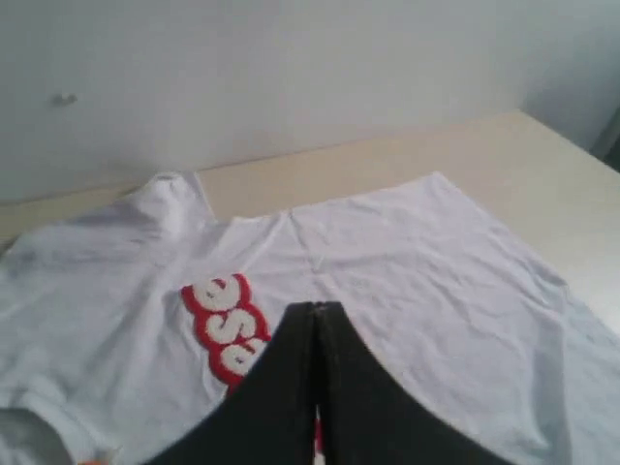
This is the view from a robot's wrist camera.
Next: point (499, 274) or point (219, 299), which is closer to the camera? point (219, 299)
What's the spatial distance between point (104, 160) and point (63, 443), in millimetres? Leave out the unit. 305
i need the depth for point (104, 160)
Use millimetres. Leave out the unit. 545
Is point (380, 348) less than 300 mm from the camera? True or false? False.
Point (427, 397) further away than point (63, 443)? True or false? True.
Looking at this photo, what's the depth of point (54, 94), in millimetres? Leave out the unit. 464
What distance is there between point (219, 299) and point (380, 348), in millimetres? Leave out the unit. 165
